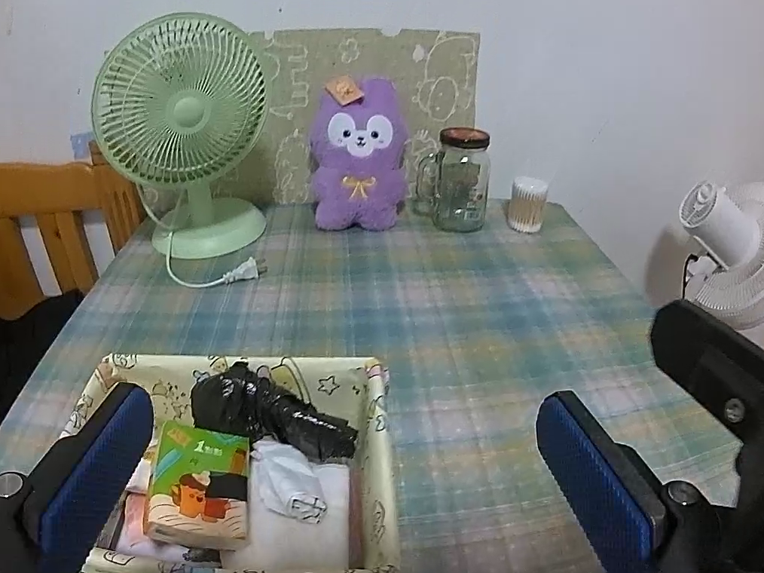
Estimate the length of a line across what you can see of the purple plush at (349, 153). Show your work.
Actual span ≈ 12.7 cm
Endpoints: (313, 153), (402, 153)
Apparent span = 402 - 313 = 89 px
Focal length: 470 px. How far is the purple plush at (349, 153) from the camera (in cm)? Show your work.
Distance from the camera = focal length × actual span / apparent span = 470 × 12.7 / 89 = 67.1 cm
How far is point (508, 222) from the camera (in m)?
0.677
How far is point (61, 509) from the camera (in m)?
0.061
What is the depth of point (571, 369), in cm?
40.2
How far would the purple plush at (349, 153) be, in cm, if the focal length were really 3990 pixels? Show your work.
Distance from the camera = focal length × actual span / apparent span = 3990 × 12.7 / 89 = 569.4 cm
